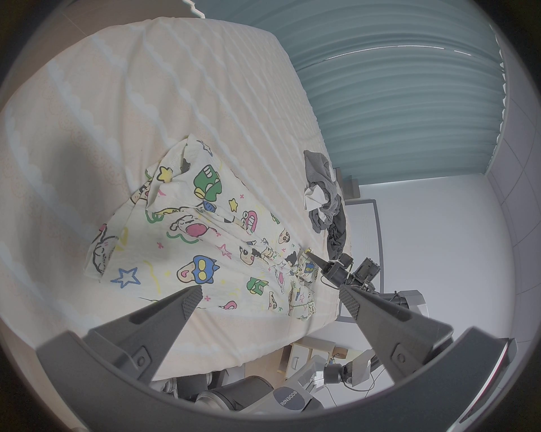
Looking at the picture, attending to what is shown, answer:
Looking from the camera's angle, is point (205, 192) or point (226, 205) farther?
point (226, 205)

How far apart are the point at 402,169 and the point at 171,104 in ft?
7.69

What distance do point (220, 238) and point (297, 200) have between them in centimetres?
34.6

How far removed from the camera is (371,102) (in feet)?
3.14

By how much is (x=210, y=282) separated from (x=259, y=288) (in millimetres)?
110

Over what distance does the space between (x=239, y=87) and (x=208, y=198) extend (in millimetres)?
299

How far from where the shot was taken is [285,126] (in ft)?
1.54

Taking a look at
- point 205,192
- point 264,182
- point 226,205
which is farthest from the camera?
point 264,182

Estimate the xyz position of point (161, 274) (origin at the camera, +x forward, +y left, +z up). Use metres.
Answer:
(0.124, 0.113, -0.061)

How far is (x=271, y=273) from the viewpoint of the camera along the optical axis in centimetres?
27.4

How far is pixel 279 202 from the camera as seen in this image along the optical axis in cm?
38.0

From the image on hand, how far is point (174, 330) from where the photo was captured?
0.06 meters

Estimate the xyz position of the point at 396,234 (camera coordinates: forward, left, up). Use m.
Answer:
(1.354, -1.465, -0.206)

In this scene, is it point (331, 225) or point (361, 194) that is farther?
point (361, 194)

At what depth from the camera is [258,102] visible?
1.102ft

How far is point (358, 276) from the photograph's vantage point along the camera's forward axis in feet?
1.16

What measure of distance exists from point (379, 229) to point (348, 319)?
1.07 metres

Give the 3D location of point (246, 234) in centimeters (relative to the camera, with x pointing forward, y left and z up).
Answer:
(21.4, 3.6, -2.8)

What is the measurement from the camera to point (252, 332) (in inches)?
9.60

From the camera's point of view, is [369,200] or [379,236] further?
[369,200]

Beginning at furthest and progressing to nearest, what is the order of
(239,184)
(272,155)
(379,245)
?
(379,245), (272,155), (239,184)

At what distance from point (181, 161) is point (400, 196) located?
7.567 ft

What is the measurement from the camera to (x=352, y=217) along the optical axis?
1.74m
